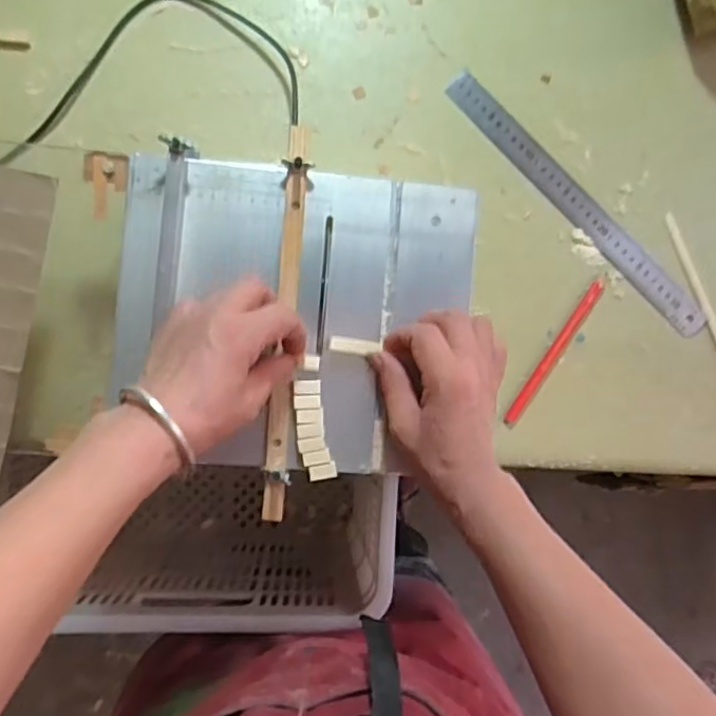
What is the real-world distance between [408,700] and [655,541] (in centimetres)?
114.5

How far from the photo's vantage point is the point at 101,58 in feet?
1.89

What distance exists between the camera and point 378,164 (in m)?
0.60

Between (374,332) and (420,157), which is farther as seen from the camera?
(420,157)

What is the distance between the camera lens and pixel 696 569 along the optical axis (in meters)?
1.40

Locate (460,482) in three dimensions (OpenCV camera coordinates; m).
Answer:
(0.069, 0.084, 0.435)

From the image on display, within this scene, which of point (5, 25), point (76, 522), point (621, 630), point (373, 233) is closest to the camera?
point (76, 522)

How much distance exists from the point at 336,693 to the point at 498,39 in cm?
57.5

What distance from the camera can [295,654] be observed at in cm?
52.1

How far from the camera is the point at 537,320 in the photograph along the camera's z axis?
608 millimetres

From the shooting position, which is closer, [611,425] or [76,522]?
[76,522]

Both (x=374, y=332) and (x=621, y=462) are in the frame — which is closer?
(x=374, y=332)

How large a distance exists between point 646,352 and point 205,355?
0.43 m

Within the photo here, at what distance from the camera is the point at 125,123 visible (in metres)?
0.58

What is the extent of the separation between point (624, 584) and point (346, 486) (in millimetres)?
757

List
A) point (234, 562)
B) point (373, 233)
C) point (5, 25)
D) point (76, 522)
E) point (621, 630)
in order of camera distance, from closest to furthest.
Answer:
point (76, 522), point (621, 630), point (373, 233), point (5, 25), point (234, 562)

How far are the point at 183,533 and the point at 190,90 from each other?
0.63 meters

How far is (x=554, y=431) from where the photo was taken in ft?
2.00

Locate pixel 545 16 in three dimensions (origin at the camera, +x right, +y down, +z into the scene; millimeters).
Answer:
(177, -323, 611)

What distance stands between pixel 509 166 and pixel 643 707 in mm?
447

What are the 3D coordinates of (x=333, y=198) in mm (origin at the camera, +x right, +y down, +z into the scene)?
(-19, -124, 499)

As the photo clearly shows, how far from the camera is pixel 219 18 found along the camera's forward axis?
582mm

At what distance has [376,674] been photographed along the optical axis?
42.3cm
